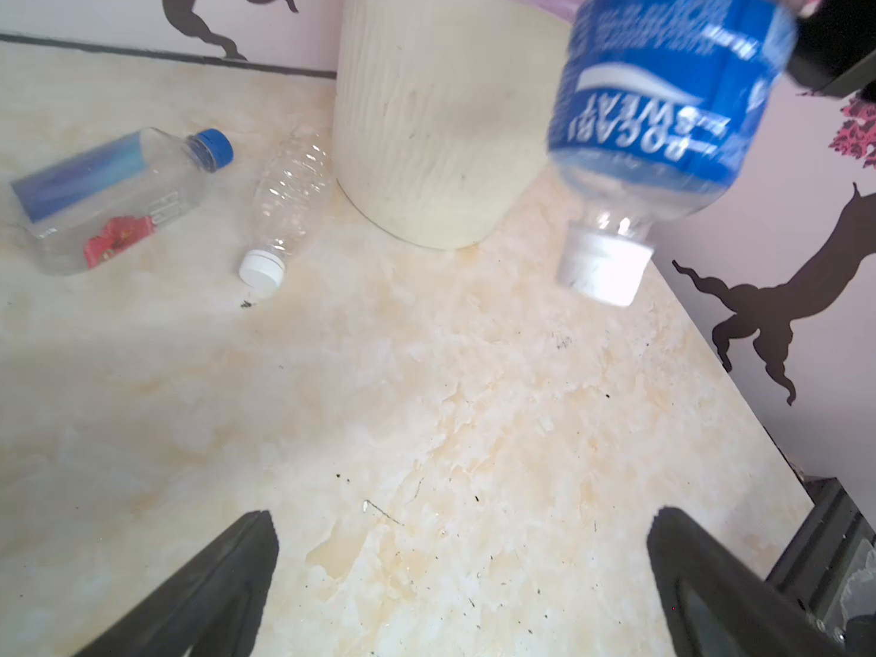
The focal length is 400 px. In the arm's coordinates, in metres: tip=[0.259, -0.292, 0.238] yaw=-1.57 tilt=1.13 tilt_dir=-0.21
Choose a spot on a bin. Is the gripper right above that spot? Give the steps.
Bin: pixel (427, 123)
Where the gripper would land: (321, 583)
Offset right in the picture ≈ 0.007 m
Offset up in the picture ≈ 0.289 m
Picture right, in the arm's axes = (cos(yaw), sin(yaw)) = (cos(-1.57), sin(-1.57)) = (0.001, -1.000)
Picture up, in the arm's axes = (-sin(yaw), cos(yaw)) = (1.000, 0.001)
Move = offset right × picture right + offset up × picture up = 0.007 × (0.001, -1.000) + 0.289 × (1.000, 0.001) = (0.289, -0.007) m
Target = tip + move = (0.259, -0.292) + (0.289, -0.007) = (0.548, -0.299) m
Distance to move = √(0.289² + (-0.007)²) = 0.289 m
Lined up (within 0.02 m)? 0.289 ≥ 0.02, so no
